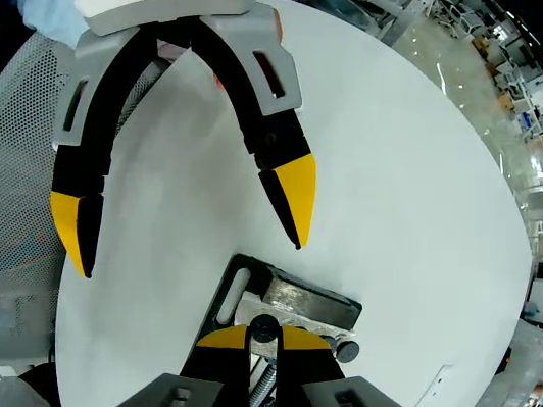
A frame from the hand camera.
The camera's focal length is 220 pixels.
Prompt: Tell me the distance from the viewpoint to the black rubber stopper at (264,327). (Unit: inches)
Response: 4.1

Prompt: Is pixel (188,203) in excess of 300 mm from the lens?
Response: nope

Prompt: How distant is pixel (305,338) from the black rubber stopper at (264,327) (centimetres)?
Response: 2.9

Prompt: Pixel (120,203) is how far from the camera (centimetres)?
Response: 16.9

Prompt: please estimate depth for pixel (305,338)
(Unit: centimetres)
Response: 8.5

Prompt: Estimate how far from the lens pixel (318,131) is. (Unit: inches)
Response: 8.2

